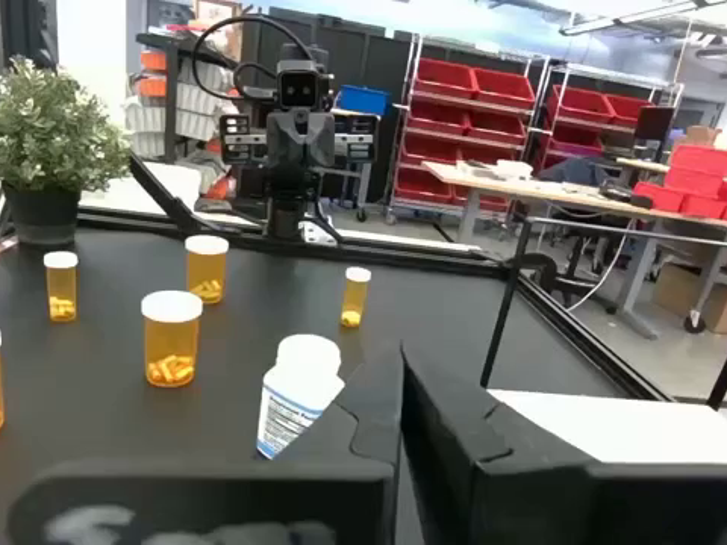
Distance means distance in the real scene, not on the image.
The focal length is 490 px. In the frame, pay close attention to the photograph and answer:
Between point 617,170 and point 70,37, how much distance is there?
13.216 ft

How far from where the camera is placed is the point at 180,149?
2651 mm

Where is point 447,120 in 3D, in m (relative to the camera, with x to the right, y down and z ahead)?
(0.750, -1.365, 4.432)

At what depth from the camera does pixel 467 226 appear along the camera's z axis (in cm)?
302.8

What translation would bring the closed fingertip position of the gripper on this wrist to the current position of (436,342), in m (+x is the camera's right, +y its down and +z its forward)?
(0.073, 0.058, 0.433)

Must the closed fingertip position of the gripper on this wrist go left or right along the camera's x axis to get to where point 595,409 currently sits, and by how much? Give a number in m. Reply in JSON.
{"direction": "right", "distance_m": 0.167}

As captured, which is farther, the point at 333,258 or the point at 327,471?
the point at 333,258

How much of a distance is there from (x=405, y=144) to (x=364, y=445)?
455.4 centimetres

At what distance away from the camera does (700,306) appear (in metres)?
3.143

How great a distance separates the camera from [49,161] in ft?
1.771

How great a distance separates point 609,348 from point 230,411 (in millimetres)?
420

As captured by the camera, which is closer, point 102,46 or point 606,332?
point 606,332

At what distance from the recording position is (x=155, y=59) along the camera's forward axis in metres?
2.466

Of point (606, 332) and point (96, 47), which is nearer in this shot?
point (606, 332)

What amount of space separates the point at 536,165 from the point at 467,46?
4.097ft

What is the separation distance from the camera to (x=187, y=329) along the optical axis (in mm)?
373

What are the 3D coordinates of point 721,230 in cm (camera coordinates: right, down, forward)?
(216.3, -25.2, 300.8)

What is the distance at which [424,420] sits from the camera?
80 mm

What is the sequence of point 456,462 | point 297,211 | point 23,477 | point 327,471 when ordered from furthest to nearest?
point 297,211 → point 23,477 → point 456,462 → point 327,471

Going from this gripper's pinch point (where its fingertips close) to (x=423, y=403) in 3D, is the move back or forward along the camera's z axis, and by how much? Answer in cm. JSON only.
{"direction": "back", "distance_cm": 2.9}

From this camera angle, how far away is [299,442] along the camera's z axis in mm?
62

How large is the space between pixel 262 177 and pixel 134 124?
216.7cm

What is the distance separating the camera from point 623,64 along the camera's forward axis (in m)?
4.936

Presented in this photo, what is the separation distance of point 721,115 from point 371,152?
5918 millimetres

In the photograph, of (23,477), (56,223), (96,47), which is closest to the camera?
(23,477)

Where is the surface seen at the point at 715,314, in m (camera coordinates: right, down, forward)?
(2.254, 0.267, 3.186)

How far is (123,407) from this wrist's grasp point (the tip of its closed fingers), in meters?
0.316
